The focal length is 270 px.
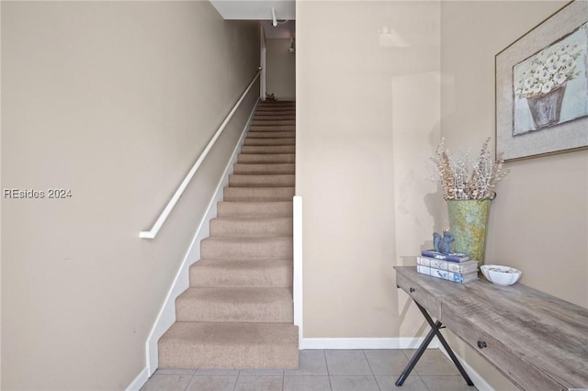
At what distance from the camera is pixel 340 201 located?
211 centimetres

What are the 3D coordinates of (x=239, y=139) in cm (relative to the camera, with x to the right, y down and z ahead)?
(-78, -81, 389)

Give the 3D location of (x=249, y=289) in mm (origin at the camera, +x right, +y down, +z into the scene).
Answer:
(-357, 754, 2188)

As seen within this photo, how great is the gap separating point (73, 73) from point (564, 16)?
2069 millimetres

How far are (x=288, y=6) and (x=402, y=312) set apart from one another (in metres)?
2.90

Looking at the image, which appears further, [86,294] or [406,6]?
[406,6]

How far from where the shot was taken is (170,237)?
6.49 ft

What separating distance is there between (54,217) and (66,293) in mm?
327

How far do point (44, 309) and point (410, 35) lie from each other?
108 inches

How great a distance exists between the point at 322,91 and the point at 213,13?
1.60m

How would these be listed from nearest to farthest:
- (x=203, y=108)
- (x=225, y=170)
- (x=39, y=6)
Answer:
(x=39, y=6) < (x=203, y=108) < (x=225, y=170)

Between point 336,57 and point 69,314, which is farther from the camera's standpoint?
point 336,57

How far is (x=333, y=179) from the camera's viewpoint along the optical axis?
6.95 feet

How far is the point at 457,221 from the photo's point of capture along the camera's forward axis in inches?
59.9

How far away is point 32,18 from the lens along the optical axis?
1015 millimetres

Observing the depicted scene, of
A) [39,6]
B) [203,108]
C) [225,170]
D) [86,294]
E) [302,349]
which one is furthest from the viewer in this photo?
[225,170]

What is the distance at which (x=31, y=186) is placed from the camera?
3.33ft

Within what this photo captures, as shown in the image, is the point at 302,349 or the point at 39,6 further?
the point at 302,349

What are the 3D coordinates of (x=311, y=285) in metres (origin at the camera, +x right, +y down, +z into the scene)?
(0.14, 0.70, 2.10)

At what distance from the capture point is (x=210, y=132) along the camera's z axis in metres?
2.74

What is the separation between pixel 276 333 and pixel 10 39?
1970 millimetres

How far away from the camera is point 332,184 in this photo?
212 cm

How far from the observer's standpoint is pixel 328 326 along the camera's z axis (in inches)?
82.2
